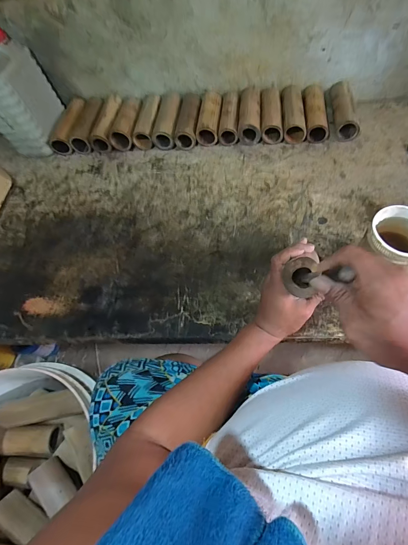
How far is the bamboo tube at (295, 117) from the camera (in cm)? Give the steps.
Edge pixels: (291, 85), (295, 143)
Physical size ≈ 15.4 cm
Size in the image = √((295 - 291)² + (143 - 85)²) = 58 px
Focal length ≈ 300 px
Depth = focal length × physical size / size in the image = 300 × 15.4 / 58 = 79.7 cm
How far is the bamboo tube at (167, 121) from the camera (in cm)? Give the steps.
Edge pixels: (169, 93), (161, 150)
Physical size ≈ 15.4 cm
Size in the image = √((169 - 161)² + (150 - 93)²) = 58 px
Depth = focal length × physical size / size in the image = 300 × 15.4 / 58 = 79.7 cm
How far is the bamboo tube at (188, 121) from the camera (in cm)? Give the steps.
Edge pixels: (190, 92), (184, 150)
Physical size ≈ 15.3 cm
Size in the image = √((190 - 184)² + (150 - 92)²) = 58 px
Depth = focal length × physical size / size in the image = 300 × 15.3 / 58 = 79.1 cm
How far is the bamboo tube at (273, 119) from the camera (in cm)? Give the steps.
Edge pixels: (269, 87), (273, 144)
Physical size ≈ 15.2 cm
Size in the image = √((273 - 269)² + (144 - 87)²) = 57 px
Depth = focal length × physical size / size in the image = 300 × 15.2 / 57 = 80.0 cm
